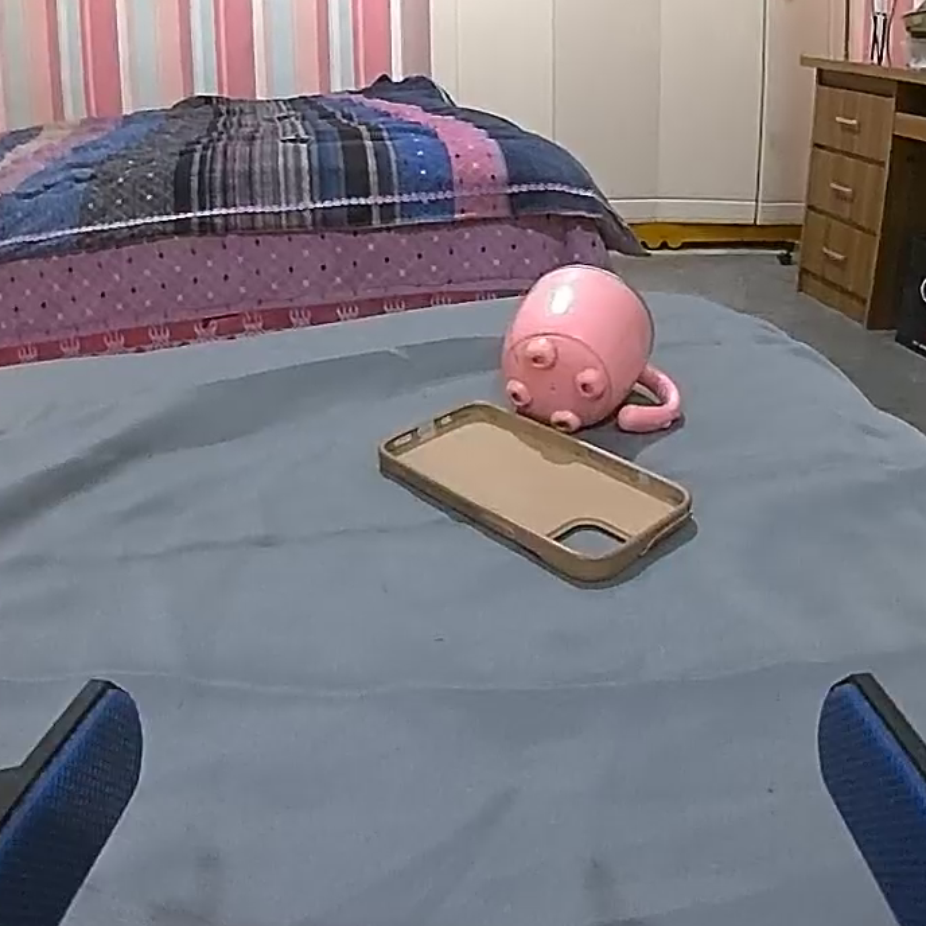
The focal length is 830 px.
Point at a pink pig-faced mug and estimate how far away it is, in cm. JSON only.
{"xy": [584, 368], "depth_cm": 42.5}
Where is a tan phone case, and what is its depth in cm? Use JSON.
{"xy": [537, 509], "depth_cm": 37.7}
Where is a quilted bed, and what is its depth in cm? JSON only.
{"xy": [127, 206], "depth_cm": 119.6}
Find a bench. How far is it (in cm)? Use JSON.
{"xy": [342, 812], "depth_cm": 23.0}
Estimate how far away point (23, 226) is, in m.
1.160
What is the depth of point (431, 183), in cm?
126.2
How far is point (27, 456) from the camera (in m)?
0.405
